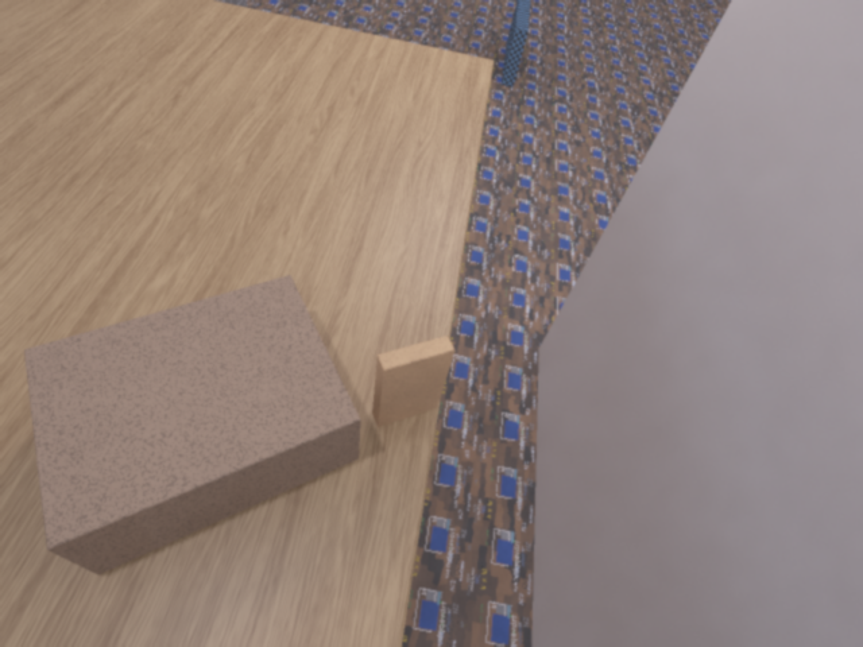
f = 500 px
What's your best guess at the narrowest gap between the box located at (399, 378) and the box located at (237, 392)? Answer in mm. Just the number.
26
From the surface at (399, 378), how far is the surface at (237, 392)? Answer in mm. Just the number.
116
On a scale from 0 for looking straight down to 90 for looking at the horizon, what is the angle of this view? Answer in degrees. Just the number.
37
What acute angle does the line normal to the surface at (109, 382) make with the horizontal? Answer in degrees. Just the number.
90
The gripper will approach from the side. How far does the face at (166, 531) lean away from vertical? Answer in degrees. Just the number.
0
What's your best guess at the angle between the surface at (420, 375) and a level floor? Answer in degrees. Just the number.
90
